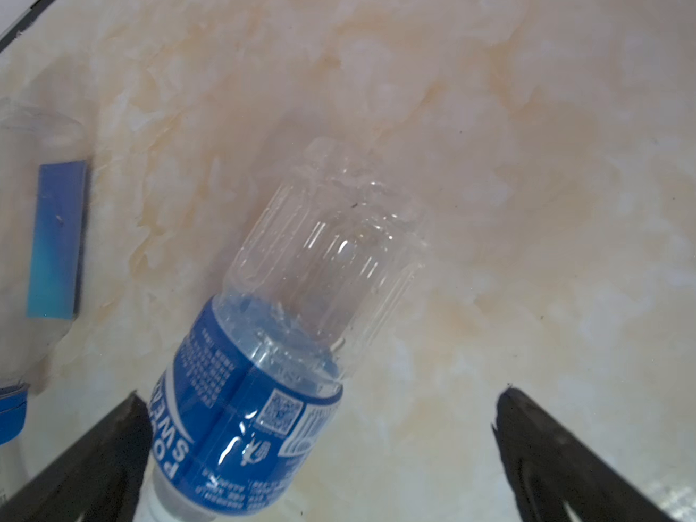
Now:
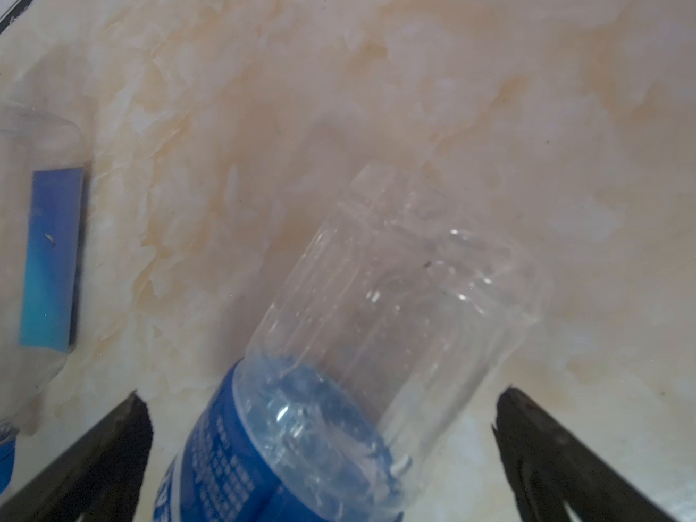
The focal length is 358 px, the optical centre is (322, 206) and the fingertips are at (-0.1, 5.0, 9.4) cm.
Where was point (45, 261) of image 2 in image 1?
[53, 240]
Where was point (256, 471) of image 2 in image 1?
[234, 358]
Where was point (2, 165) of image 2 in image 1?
[17, 158]
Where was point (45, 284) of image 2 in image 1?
[53, 260]
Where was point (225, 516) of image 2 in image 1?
[212, 392]
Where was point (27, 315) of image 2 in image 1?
[35, 288]
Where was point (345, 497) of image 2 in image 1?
[299, 371]
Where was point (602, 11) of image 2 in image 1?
[499, 33]
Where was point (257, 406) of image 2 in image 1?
[232, 317]
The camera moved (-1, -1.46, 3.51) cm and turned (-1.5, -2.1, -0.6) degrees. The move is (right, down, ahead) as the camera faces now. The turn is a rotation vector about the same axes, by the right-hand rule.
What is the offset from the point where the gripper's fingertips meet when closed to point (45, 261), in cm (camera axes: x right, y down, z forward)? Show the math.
In image 1: (53, 240)
Lens distortion: small
With the camera's turn undone = (53, 240) rotated by (1.5, 2.1, 0.6) degrees = (73, 227)
Shift in y = 227 - 261 = -34 px
Pixels from centre = 227 - 206 = 21 px
Depth = (focal length * move down - pixels from centre * move ahead) / shift = (358 * (-1.46) - 21 * 3.51) / (-34) = (-522.68 - 73.71) / (-34) = -596.39 / (-34) = 17.5 cm
Right of the camera ~ -13.5 cm
Down from the camera ~ 2.5 cm
From the fingertips = (right, down, depth) - fingertips = (-13.5, 2.5, 17.5) - (-0.1, 5.0, 9.4) = (-13.4, -2.5, 8.1) cm
Would closing now pinch that exact spot? no
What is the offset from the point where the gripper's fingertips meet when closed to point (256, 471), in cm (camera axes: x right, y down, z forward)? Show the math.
In image 1: (234, 358)
Lens distortion: small
With the camera's turn undone = (234, 358) rotated by (1.5, 2.1, 0.6) degrees = (247, 345)
Shift in y = 345 - 471 = -126 px
Pixels from centre = 345 - 206 = 139 px
Depth = (focal length * move down - pixels from centre * move ahead) / shift = (358 * (-1.46) - 139 * 3.51) / (-126) = (-522.68 - 487.89) / (-126) = -1010.57 / (-126) = 8.0 cm
Right of the camera ~ -1.5 cm
Down from the camera ~ 5.6 cm
From the fingertips = (right, down, depth) - fingertips = (-1.5, 5.6, 8.0) - (-0.1, 5.0, 9.4) = (-1.4, 0.6, -1.4) cm
Would closing now pinch that exact spot? yes
